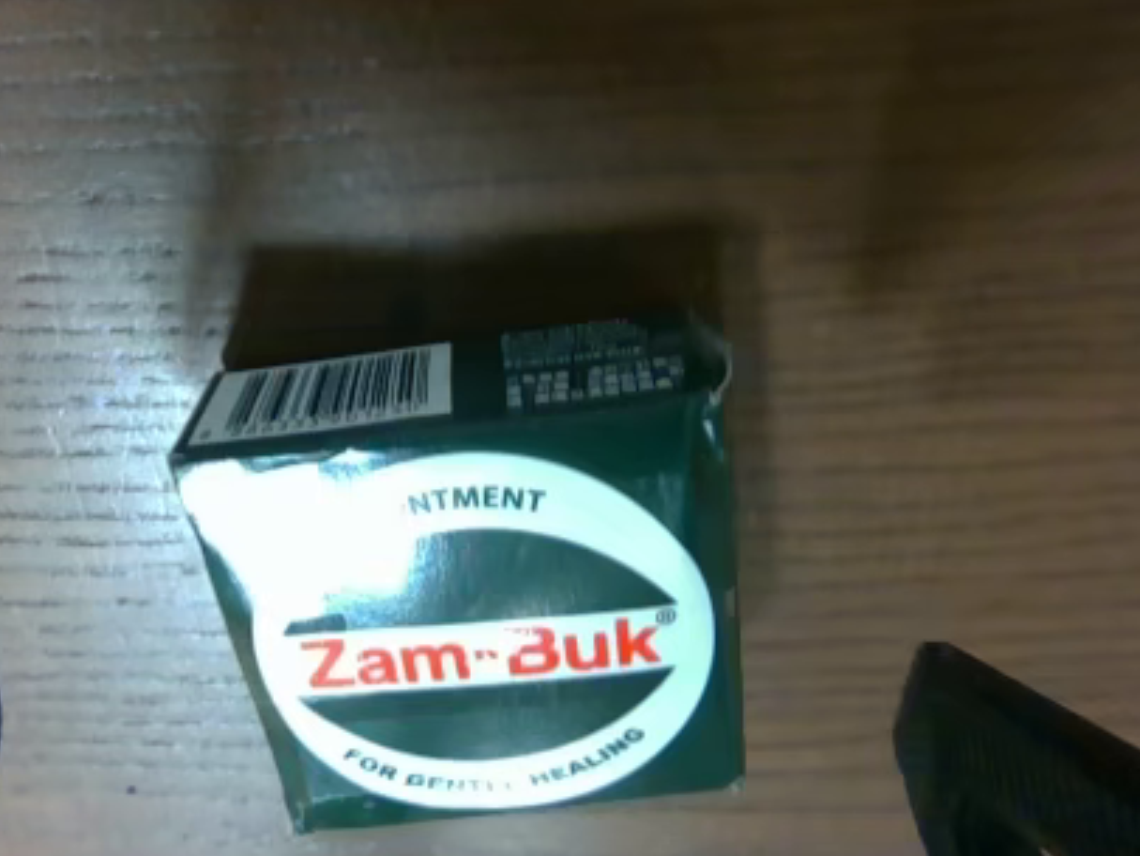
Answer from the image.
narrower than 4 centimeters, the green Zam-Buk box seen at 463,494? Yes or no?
No.
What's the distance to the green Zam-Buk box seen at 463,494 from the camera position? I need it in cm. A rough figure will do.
10
